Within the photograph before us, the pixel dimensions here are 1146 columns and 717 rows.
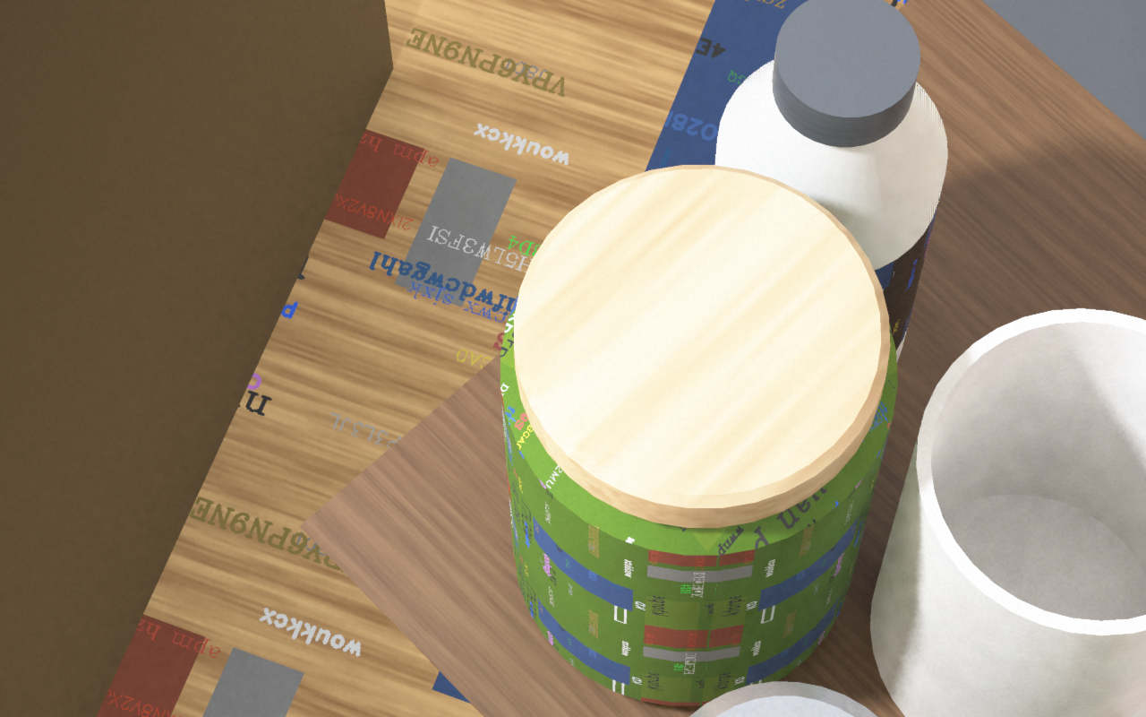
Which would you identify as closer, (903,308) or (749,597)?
(749,597)

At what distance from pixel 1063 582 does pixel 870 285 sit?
14.0 centimetres

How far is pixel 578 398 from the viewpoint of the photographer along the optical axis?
0.56 metres

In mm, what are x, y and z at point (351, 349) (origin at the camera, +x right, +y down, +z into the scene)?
(-126, -5, 1600)

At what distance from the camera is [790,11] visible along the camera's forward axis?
168.7 centimetres

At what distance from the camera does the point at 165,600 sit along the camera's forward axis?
60.65 inches

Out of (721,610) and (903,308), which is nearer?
(721,610)

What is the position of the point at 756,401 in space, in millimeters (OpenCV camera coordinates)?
(36, 8, 555)

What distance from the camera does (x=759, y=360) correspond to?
559 mm

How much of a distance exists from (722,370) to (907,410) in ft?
0.49

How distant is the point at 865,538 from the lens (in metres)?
0.68

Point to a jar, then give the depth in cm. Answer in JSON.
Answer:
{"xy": [693, 429], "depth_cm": 55.3}

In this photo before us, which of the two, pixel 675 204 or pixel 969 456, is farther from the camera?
pixel 969 456

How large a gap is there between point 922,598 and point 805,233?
87 millimetres

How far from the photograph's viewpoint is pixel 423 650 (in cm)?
67.2

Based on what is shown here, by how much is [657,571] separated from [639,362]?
0.151ft

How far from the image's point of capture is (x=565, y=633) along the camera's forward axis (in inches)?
25.41

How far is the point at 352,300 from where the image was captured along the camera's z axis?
1613 millimetres
